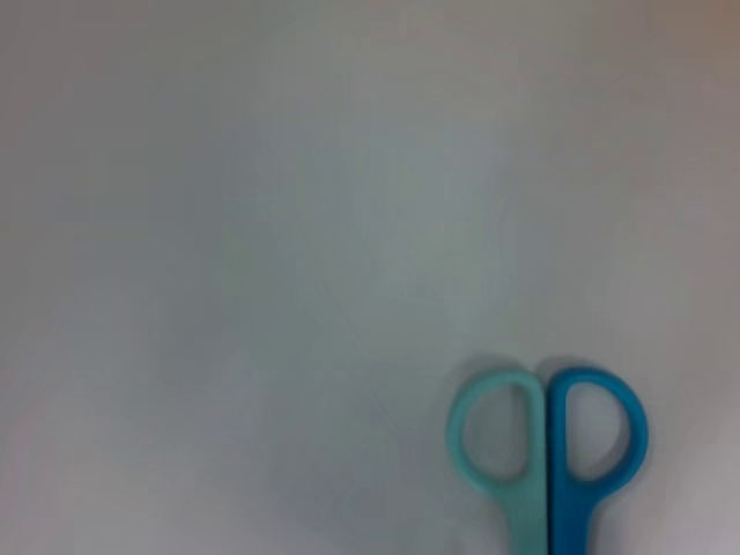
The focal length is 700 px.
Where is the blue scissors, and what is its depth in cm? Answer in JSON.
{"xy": [548, 505], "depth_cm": 18.8}
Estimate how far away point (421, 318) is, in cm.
19.4
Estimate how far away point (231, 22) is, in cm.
19.9
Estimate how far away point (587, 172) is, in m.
0.192
